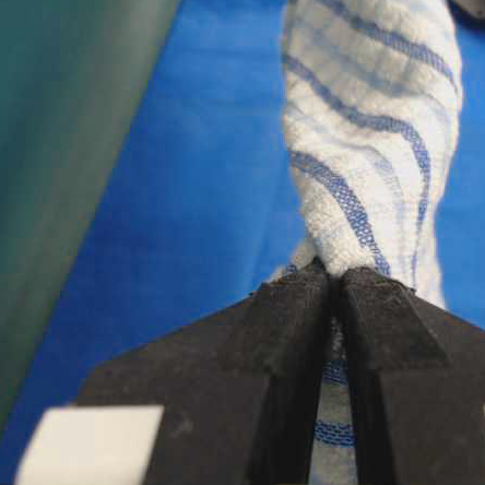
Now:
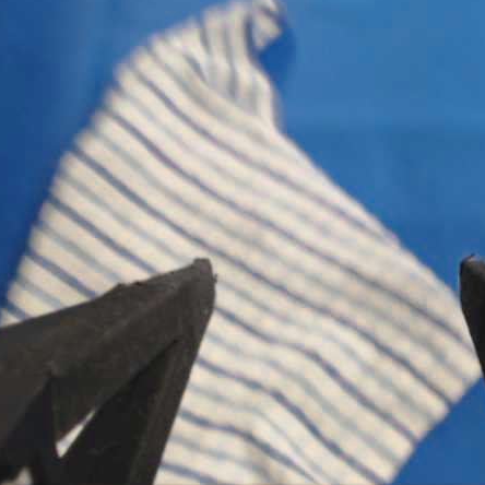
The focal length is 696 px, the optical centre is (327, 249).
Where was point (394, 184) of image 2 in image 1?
out of view
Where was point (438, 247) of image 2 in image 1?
out of view
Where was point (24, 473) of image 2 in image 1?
on the gripper
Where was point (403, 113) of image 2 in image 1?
out of view
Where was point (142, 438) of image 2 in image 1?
on the gripper
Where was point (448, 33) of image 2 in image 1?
out of view
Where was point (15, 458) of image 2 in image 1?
on the gripper
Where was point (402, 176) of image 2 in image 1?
out of view
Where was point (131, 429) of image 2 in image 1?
on the gripper
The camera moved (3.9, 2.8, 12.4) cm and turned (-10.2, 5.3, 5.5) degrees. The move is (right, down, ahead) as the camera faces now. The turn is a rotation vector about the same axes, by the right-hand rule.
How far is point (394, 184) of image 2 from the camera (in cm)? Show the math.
Same point in image 1: out of view, so can't triangulate
Depth ≈ 41.6 cm
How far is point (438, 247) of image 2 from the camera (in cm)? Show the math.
Same point in image 1: out of view, so can't triangulate
Depth ≈ 40.2 cm
